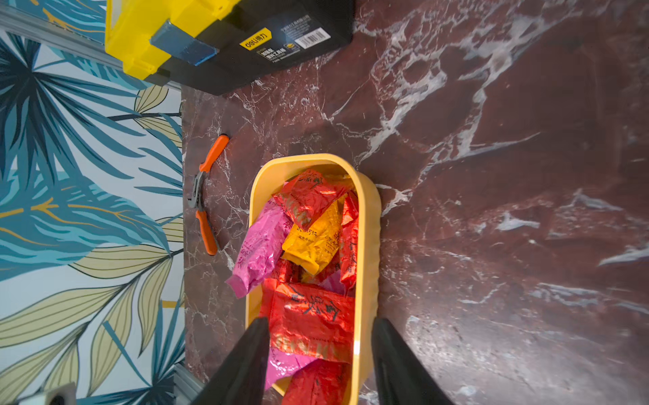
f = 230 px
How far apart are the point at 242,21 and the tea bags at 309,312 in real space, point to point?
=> 281 mm
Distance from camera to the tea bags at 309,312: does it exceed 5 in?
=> yes
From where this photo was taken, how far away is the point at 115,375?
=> 510 mm
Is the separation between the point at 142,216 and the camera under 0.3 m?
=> no
